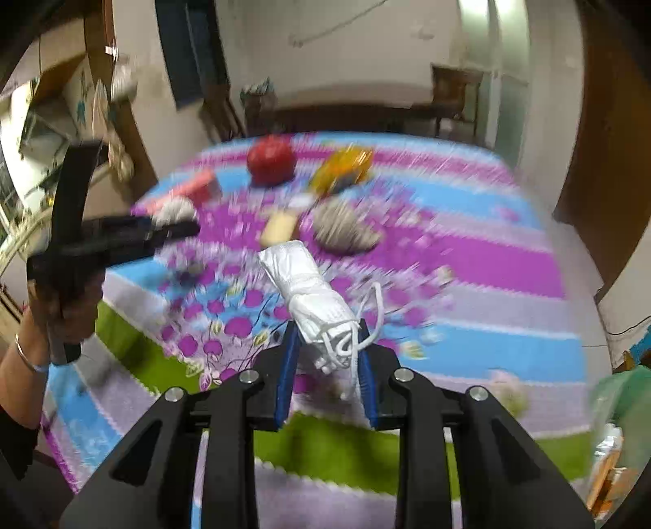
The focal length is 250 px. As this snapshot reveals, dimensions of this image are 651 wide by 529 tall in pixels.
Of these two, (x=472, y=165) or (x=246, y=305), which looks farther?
(x=472, y=165)

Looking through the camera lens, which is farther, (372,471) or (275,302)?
(275,302)

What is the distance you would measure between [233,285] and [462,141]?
1.705 m

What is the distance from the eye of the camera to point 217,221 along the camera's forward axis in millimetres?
320

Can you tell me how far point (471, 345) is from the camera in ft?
0.538

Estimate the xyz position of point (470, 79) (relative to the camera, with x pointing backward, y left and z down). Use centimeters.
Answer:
(-114.6, -101.3, -134.9)

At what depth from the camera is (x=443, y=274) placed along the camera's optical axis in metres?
0.214

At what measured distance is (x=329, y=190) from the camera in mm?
330

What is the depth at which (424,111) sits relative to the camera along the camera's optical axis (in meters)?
0.815

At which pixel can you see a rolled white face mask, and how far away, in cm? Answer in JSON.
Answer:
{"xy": [309, 293], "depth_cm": 13.4}

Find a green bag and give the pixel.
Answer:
(623, 397)

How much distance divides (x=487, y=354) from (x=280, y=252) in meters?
0.170

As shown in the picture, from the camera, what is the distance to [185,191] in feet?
1.109

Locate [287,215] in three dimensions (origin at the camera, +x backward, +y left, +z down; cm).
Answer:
(-25.9, 4.2, -5.9)

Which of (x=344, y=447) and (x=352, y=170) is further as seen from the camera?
(x=352, y=170)

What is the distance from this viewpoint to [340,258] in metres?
0.242

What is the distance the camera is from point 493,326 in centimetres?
17.0

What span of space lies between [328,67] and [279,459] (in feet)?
7.510

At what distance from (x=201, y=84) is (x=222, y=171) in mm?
1753
